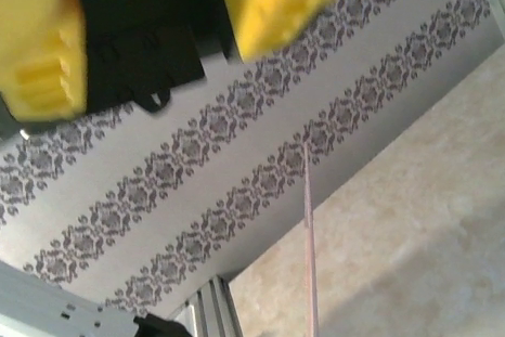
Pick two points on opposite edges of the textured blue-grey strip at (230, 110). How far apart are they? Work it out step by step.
Real size ~ 6.7 cm
Opposite edges: (217, 96), (245, 128)
Size in the image = sqrt((245 - 217)**2 + (128 - 96)**2) = 43 px
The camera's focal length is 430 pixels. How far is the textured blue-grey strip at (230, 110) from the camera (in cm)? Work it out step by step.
Distance = focal length * real size / size in the image = 430 * 6.7 / 43 = 67.0 cm
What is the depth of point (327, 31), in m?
0.708
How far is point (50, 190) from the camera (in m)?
0.659
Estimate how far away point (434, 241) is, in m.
0.493
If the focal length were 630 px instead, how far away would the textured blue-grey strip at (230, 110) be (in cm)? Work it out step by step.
Distance = focal length * real size / size in the image = 630 * 6.7 / 43 = 98.2 cm
